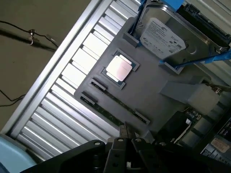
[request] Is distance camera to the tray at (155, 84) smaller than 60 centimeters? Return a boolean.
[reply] True
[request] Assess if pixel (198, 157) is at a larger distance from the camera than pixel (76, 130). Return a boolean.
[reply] False
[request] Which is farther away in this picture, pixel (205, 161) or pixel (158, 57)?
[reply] Pixel (158, 57)
